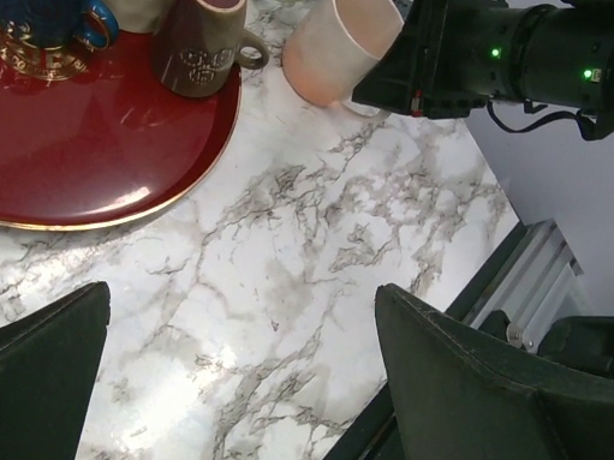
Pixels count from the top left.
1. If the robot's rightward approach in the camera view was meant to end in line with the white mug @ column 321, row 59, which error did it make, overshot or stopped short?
Stopped short.
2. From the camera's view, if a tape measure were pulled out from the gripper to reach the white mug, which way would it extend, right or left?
Right.
